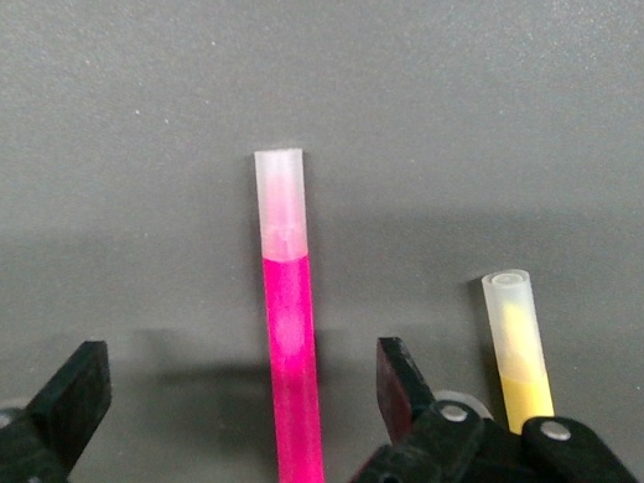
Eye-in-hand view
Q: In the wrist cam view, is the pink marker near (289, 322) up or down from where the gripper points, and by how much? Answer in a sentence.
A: Nudge it 2.0 centimetres up.
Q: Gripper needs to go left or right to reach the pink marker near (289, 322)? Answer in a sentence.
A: Pretty sure it's right.
